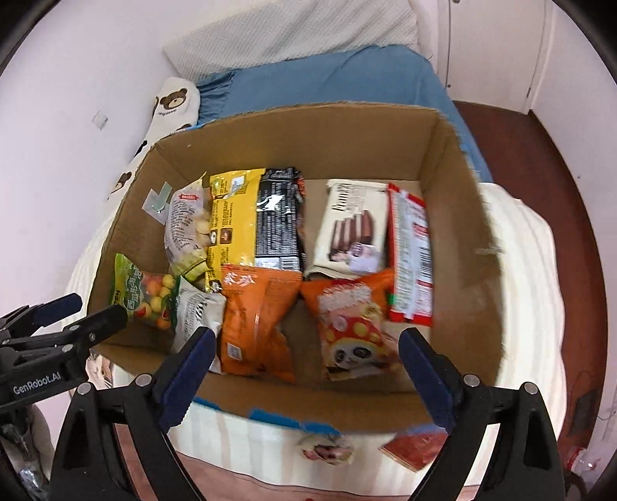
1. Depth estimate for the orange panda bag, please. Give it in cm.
17.2 cm
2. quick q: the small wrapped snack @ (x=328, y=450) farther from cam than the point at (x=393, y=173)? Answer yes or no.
No
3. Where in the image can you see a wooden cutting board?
I can't find the wooden cutting board in this picture.
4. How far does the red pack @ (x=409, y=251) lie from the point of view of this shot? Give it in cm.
21.3 cm
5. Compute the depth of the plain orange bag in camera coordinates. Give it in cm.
20.1 cm
